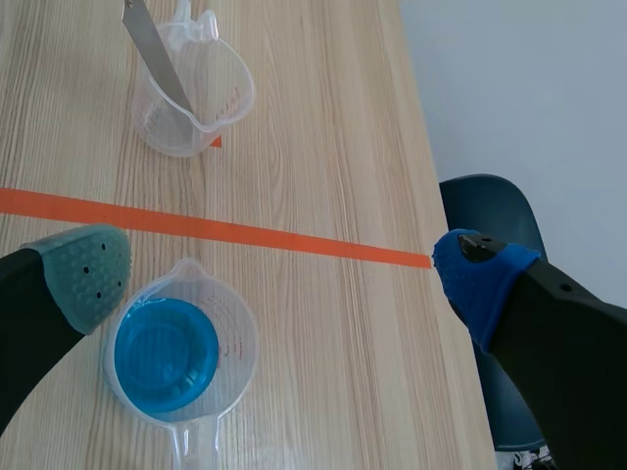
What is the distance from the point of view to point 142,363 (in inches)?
11.25

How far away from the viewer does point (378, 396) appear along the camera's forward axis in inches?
16.89

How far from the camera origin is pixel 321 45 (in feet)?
1.863

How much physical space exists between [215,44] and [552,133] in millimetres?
951

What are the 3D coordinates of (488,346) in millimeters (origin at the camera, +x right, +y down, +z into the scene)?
(43, 29, 96)

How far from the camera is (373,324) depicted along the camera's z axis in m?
0.457

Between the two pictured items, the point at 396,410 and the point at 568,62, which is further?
the point at 568,62

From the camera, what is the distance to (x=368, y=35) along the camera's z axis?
2.154 feet

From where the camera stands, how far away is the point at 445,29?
96.4 cm

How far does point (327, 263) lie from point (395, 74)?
15.95 inches

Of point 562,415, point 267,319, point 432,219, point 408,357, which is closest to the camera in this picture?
point 562,415

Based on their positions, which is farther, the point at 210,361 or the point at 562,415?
the point at 210,361

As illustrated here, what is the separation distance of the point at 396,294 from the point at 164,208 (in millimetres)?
301

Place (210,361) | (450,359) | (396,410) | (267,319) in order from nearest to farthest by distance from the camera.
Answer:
(210,361) → (267,319) → (396,410) → (450,359)

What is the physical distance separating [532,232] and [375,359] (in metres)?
0.378

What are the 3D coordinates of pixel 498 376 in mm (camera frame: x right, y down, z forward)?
(263, 212, 560)

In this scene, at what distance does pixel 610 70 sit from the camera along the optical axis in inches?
33.20

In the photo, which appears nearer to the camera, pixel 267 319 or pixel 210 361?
pixel 210 361

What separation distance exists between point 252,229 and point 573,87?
2.970ft

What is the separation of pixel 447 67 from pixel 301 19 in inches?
23.43

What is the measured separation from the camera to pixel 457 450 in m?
0.476

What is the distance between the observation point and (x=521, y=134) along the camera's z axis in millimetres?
1018

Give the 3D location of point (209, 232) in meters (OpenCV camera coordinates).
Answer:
(-0.106, 0.000, 0.367)
